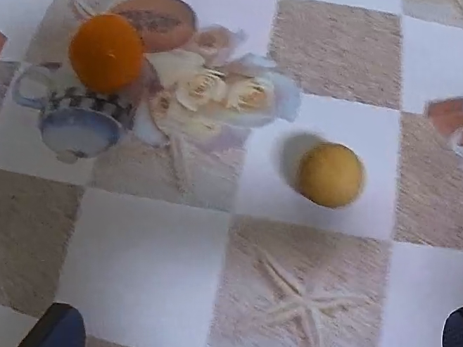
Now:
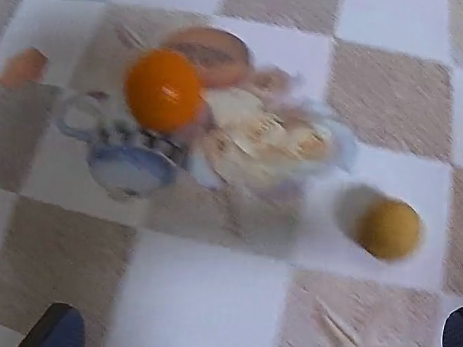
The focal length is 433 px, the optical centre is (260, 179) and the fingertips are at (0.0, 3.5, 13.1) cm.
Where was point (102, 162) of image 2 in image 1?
[52, 127]
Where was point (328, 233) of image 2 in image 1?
[269, 182]
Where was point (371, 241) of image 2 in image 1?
[314, 189]
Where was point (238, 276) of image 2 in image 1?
[180, 228]
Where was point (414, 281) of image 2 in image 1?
[362, 230]
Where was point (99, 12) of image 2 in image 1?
out of view
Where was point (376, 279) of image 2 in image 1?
[321, 227]
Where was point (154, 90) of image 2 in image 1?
[97, 54]
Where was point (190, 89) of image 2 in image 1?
[132, 51]
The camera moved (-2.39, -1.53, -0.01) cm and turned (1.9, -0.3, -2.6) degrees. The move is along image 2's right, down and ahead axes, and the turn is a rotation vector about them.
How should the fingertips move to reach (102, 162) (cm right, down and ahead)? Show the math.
Match in image 1: (52, 127)
Lens distortion: too large to triangulate
Estimated depth ~ 19.2 cm
Right of the camera ~ -7.3 cm
Down from the camera ~ -0.8 cm
From the fingertips = (right, down, depth) - fingertips = (-7.3, -0.8, 19.2) - (0.0, 3.5, 13.1) = (-7.3, -4.3, 6.1) cm
If I closed now, would that point be between the fingertips? no
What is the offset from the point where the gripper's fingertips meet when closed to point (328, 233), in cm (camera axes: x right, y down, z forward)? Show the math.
Match in image 1: (269, 182)
Lens distortion: small
Without the rotation = (269, 182) rotated by (-1.9, 0.3, 2.6) degrees = (271, 197)
Disparity in x = 271 - 328 = -57 px
Pixels from centre = 271 - 260 = 11 px
Depth = (focal length * move right - pixels from centre * move ahead) / disparity = (433 * (-2.39) - 11 * (-0.01)) / (-57) = (-1034.87 - (-0.11)) / (-57) = -1034.76 / (-57) = 18.2 cm
Right of the camera = (x - centre x) * depth / focal length = (328 - 260) * 18.2 / 433 = 2.9 cm
Down from the camera = (y - centre y) * depth / focal length = (233 - 179) * 18.2 / 433 = 2.3 cm
From the fingertips = (right, down, depth) - fingertips = (2.9, 2.3, 18.2) - (0.0, 3.5, 13.1) = (2.9, -1.2, 5.1) cm
If I closed now, would that point be between the fingertips? no
